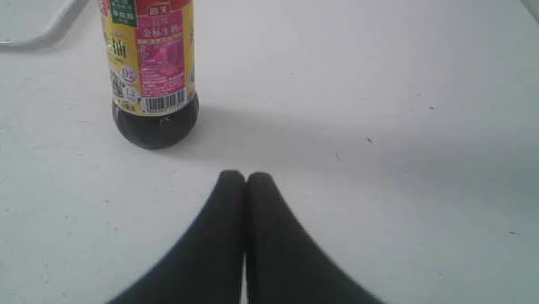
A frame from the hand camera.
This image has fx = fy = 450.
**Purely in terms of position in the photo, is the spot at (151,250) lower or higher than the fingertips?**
lower

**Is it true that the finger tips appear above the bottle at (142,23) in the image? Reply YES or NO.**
NO

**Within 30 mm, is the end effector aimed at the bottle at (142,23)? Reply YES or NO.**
NO

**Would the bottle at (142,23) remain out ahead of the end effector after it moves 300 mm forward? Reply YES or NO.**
NO

